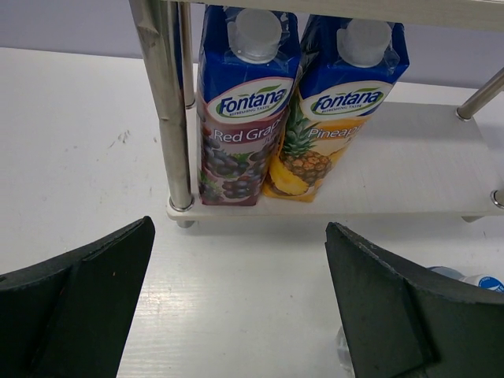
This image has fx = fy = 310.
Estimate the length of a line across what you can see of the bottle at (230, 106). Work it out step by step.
True span ≈ 6.7 cm
Edges: (197, 103), (284, 112)
Span in pixels = √((284 - 197)² + (112 - 103)²) = 87 px
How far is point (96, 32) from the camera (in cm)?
51.4
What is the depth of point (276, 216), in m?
0.397
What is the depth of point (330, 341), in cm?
39.6
